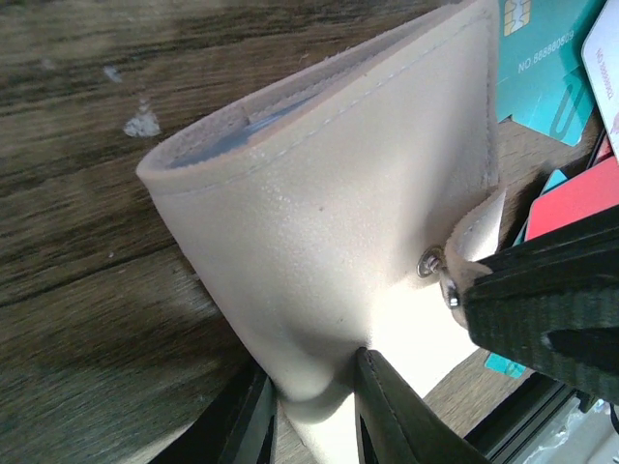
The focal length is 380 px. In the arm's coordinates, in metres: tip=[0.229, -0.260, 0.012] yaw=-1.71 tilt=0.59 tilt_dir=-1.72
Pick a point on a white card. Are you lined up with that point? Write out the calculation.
White card: pixel (601, 48)
Spot straight below the gripper: (315, 373)
Error right in the picture ≈ 0.113 m
Error up in the picture ≈ 0.073 m
Picture right, in the arm's axes = (cos(yaw), sin(yaw)) = (cos(-1.71), sin(-1.71)) = (-0.139, -0.990)
Picture up, in the arm's axes = (-sin(yaw), cos(yaw)) = (0.990, -0.139)
Move = error right · picture right + error up · picture up = 0.113 · (-0.139, -0.990) + 0.073 · (0.990, -0.139) = (0.057, -0.122) m
Target = tip + move = (0.229, -0.260) + (0.057, -0.122) = (0.286, -0.382) m
Distance to move = √(0.057² + (-0.122)²) = 0.135 m
Lined up (within 0.02 m)? 0.135 ≥ 0.02, so no
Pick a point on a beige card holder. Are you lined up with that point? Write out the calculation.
Beige card holder: pixel (304, 198)
Spot straight below the gripper: (315, 373)
Error right in the picture ≈ -0.008 m
Error up in the picture ≈ 0.050 m
Picture right, in the arm's axes = (cos(yaw), sin(yaw)) = (cos(-1.71), sin(-1.71)) = (-0.139, -0.990)
Picture up, in the arm's axes = (-sin(yaw), cos(yaw)) = (0.990, -0.139)
Move = error right · picture right + error up · picture up = -0.008 · (-0.139, -0.990) + 0.050 · (0.990, -0.139) = (0.051, 0.001) m
Target = tip + move = (0.229, -0.260) + (0.051, 0.001) = (0.280, -0.259) m
Distance to move = √(0.051² + 0.001²) = 0.051 m
Lined up (within 0.02 m)? 0.051 ≥ 0.02, so no
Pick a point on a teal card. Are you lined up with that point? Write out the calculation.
Teal card: pixel (545, 92)
Spot straight below the gripper: (315, 373)
Error right in the picture ≈ 0.093 m
Error up in the picture ≈ 0.062 m
Picture right, in the arm's axes = (cos(yaw), sin(yaw)) = (cos(-1.71), sin(-1.71)) = (-0.139, -0.990)
Picture up, in the arm's axes = (-sin(yaw), cos(yaw)) = (0.990, -0.139)
Move = error right · picture right + error up · picture up = 0.093 · (-0.139, -0.990) + 0.062 · (0.990, -0.139) = (0.048, -0.101) m
Target = tip + move = (0.229, -0.260) + (0.048, -0.101) = (0.277, -0.361) m
Distance to move = √(0.048² + (-0.101)²) = 0.112 m
Lined up (within 0.02 m)? 0.112 ≥ 0.02, so no
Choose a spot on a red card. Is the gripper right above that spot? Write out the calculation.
Red card: pixel (592, 192)
Spot straight below the gripper: (315, 373)
Error right in the picture ≈ 0.147 m
Error up in the picture ≈ 0.018 m
Picture right, in the arm's axes = (cos(yaw), sin(yaw)) = (cos(-1.71), sin(-1.71)) = (-0.139, -0.990)
Picture up, in the arm's axes = (-sin(yaw), cos(yaw)) = (0.990, -0.139)
Move = error right · picture right + error up · picture up = 0.147 · (-0.139, -0.990) + 0.018 · (0.990, -0.139) = (-0.003, -0.148) m
Target = tip + move = (0.229, -0.260) + (-0.003, -0.148) = (0.226, -0.408) m
Distance to move = √((-0.003)² + (-0.148)²) = 0.148 m
Lined up (within 0.02 m)? 0.148 ≥ 0.02, so no
